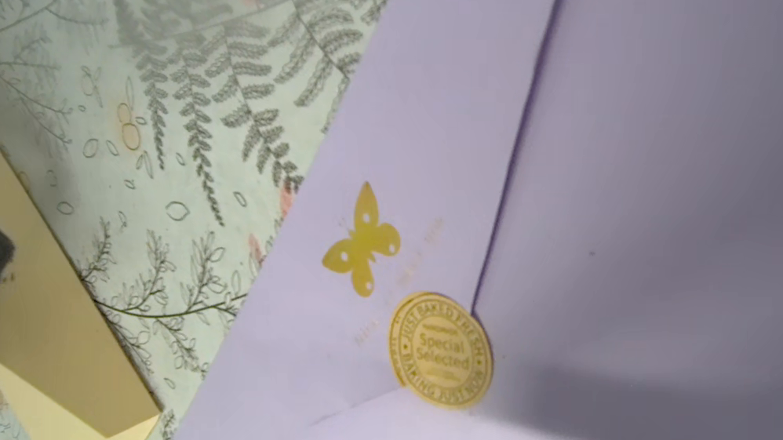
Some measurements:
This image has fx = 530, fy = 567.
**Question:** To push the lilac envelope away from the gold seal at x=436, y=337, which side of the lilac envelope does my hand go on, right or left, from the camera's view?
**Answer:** left

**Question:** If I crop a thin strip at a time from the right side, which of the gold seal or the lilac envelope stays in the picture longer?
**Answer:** the gold seal

